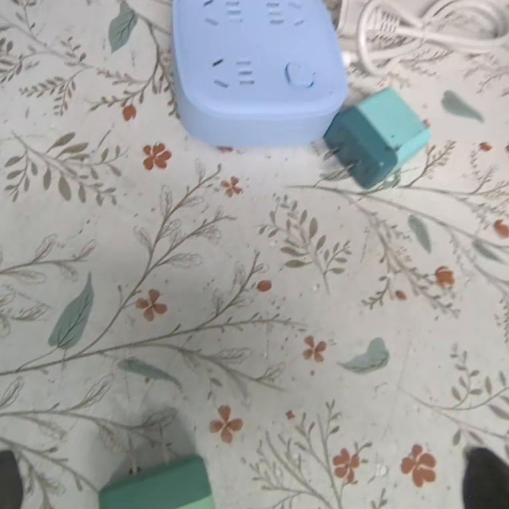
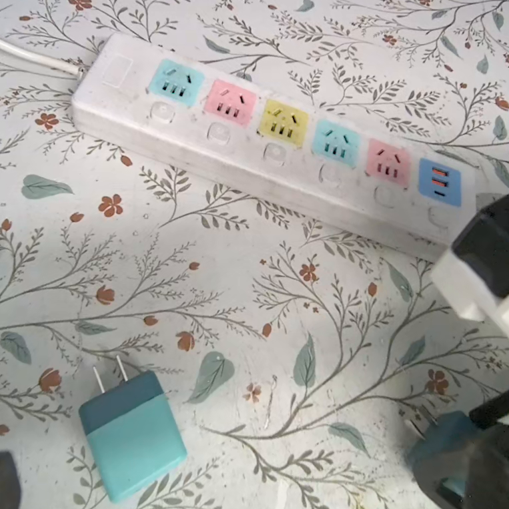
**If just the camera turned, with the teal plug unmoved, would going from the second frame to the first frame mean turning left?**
yes

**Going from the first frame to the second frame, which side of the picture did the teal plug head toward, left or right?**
left

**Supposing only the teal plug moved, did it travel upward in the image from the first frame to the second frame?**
no

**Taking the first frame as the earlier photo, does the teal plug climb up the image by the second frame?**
no

